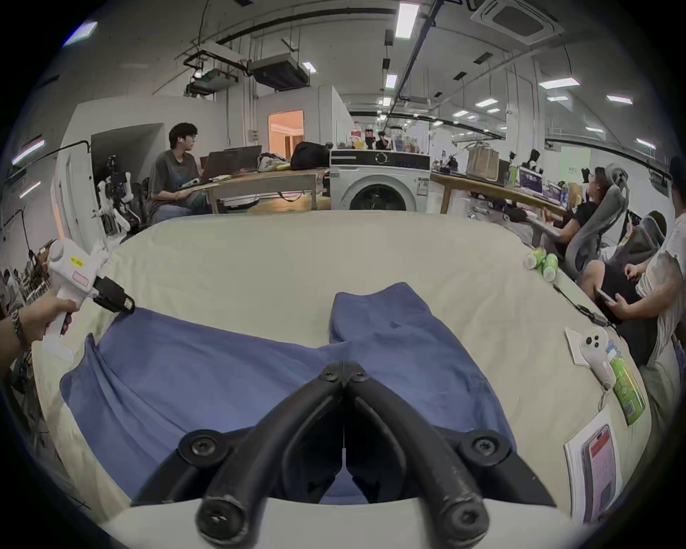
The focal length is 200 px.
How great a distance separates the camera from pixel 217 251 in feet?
1.66

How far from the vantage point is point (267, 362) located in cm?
22.0

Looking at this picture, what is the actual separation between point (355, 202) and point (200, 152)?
5.22 meters

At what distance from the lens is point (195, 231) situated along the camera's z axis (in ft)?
2.22

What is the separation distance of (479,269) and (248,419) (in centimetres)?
51.7

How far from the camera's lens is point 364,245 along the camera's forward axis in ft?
1.70

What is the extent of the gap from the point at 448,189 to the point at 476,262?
0.82 metres

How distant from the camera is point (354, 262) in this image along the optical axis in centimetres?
43.5

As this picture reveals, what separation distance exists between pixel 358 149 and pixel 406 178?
0.31m

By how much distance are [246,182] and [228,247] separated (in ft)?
2.31

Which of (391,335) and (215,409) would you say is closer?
(215,409)

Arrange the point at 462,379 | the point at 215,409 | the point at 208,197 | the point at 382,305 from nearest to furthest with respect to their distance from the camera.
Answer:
1. the point at 215,409
2. the point at 462,379
3. the point at 382,305
4. the point at 208,197

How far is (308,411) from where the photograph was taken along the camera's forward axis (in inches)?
2.53

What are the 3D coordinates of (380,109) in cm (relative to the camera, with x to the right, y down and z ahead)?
(136.7, -602.6, 574.1)

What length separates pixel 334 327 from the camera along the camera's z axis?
26.6 cm

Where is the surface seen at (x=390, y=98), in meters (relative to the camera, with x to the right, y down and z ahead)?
(1.713, -6.373, 5.380)

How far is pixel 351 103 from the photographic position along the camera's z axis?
567.1 cm

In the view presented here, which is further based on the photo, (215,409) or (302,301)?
(302,301)

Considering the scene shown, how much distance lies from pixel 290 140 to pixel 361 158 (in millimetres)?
5905

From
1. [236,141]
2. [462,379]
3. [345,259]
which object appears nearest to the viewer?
[462,379]

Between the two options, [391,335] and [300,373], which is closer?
[300,373]

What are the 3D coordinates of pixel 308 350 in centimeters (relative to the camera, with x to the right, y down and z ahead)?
(-4.2, 9.2, 23.5)

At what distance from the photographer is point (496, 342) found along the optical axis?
0.766ft
